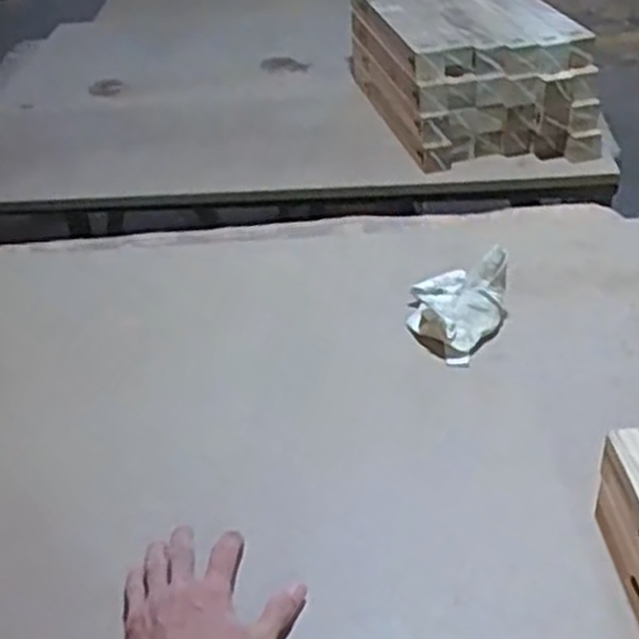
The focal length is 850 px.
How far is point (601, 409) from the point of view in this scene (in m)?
0.805

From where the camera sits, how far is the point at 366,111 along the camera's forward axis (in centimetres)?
156.9

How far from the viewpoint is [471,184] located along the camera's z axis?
55.93 inches

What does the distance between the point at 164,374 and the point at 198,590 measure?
34.8 centimetres

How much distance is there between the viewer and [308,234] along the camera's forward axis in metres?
1.101

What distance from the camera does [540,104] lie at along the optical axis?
4.289 feet

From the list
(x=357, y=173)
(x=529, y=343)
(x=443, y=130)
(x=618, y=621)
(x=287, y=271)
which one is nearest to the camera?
(x=618, y=621)

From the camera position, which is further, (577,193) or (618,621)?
(577,193)

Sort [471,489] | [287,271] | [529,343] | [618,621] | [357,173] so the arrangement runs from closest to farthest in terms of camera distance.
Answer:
[618,621]
[471,489]
[529,343]
[287,271]
[357,173]

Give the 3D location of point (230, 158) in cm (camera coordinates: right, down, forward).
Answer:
(-13.4, -24.2, 129.0)

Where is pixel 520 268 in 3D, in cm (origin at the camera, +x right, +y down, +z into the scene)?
(22.7, -5.7, 97.4)

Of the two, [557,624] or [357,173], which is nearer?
[557,624]

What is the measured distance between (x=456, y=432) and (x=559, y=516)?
0.126 m

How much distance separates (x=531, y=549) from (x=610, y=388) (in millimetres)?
220

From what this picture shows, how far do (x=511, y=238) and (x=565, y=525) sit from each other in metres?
0.441

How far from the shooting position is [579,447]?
2.502 feet

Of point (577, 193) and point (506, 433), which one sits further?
point (577, 193)

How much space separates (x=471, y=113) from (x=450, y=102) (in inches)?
1.58

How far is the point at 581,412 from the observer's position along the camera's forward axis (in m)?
0.799

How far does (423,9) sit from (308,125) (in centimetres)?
27.9

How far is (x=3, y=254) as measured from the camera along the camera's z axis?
1139 mm

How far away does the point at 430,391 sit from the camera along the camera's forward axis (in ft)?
2.757

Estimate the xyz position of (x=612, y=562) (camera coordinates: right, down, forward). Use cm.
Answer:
(22.2, 18.4, 64.4)
